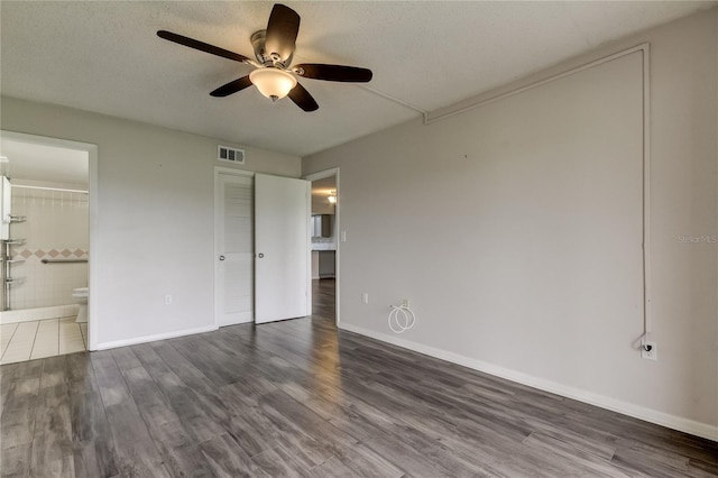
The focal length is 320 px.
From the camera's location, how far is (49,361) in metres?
3.04

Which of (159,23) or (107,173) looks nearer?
(159,23)

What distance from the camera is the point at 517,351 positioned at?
263 centimetres

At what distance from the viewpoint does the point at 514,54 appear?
2271 mm

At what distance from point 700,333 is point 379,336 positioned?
2637mm

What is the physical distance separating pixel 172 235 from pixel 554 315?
3972mm

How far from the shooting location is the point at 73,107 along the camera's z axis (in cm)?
317

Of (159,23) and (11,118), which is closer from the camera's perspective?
(159,23)

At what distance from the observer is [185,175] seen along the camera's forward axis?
12.8ft

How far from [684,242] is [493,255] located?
1168 mm

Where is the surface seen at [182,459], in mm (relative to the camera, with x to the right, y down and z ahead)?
(-924, 1153, 1689)

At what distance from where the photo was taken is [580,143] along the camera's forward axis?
2299 millimetres

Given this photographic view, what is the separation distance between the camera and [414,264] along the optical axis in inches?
134

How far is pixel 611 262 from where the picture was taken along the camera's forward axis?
2.17m

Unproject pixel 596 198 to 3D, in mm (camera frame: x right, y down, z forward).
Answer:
(1638, -283, 2230)

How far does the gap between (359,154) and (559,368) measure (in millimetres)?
3017

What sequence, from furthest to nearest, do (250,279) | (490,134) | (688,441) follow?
(250,279) > (490,134) > (688,441)

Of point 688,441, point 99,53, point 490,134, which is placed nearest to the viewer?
point 688,441

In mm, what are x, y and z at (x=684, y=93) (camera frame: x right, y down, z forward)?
(1925, -858, 1908)

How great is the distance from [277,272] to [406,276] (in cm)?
201

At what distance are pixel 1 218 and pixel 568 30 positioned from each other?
23.2ft

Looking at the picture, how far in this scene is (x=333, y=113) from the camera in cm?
332

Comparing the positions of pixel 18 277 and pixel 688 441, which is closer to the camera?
pixel 688 441
